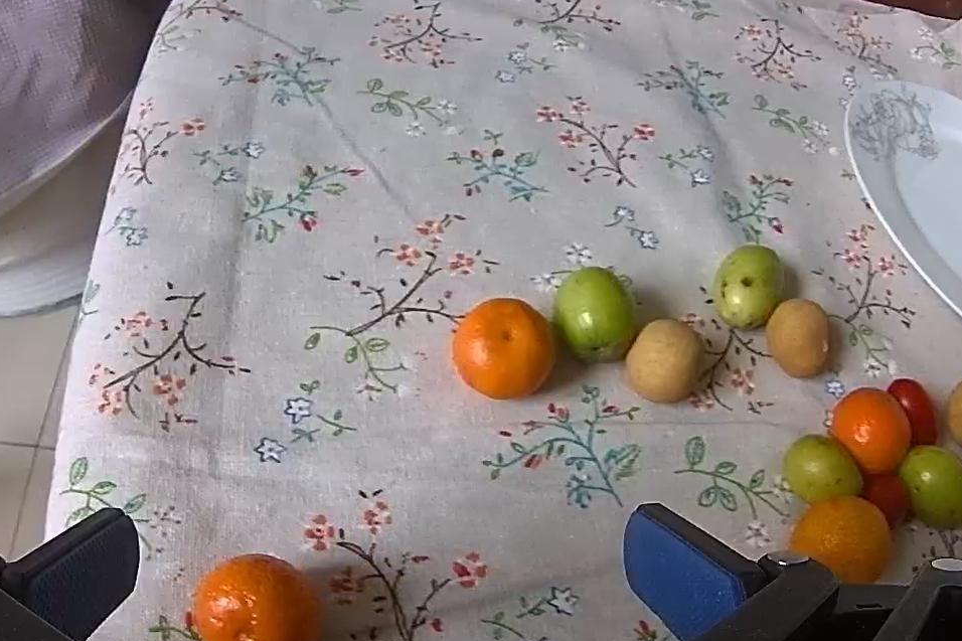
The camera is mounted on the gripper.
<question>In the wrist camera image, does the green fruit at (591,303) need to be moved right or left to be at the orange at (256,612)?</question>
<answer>left</answer>
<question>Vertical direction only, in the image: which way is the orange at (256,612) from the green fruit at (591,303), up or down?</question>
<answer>down</answer>
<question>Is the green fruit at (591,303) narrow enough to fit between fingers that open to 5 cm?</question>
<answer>yes</answer>
